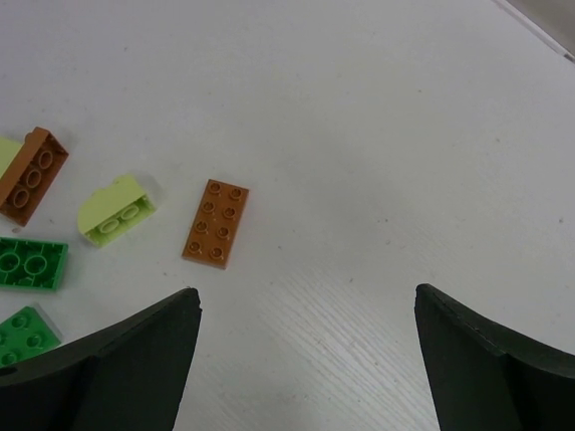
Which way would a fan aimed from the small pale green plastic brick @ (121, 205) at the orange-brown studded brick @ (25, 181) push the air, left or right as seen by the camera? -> left
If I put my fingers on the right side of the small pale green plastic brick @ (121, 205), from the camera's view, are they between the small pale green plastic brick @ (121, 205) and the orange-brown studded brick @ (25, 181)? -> no
